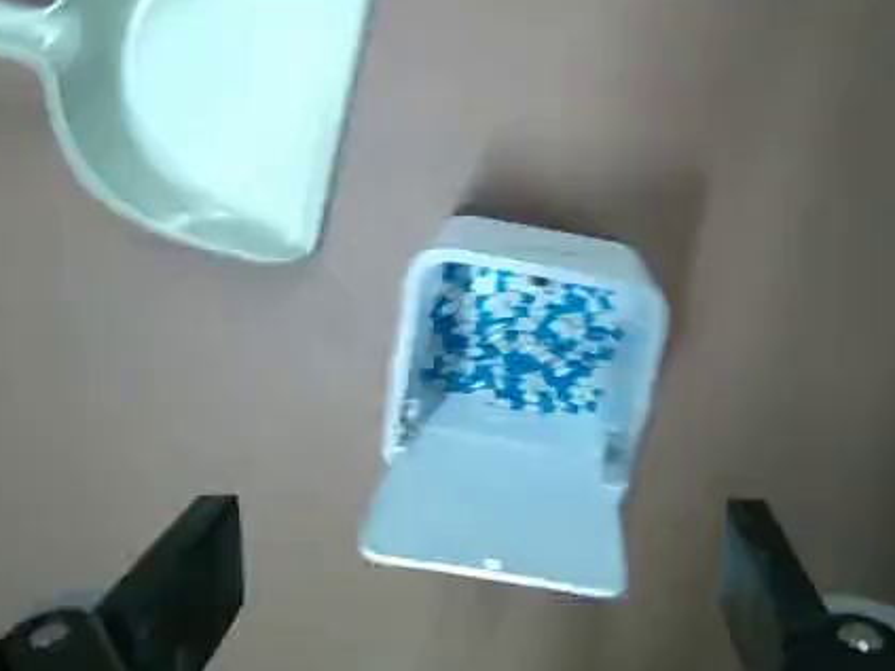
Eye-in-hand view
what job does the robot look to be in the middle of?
It's probably a tidying or sweeping task, with small bits being collected in a bin, though one frame doesn't confirm it.
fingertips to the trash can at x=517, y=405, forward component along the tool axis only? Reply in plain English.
Roughly 17.0 inches ahead of the tips.
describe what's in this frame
A wrist view of a brownish surface with an open pale blue-white container holding blue and white bits, a pale green dustpan-like scoop at upper left, and dark gripper fingers at the bottom corners.
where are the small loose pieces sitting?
They're inside the open pale container on the table.
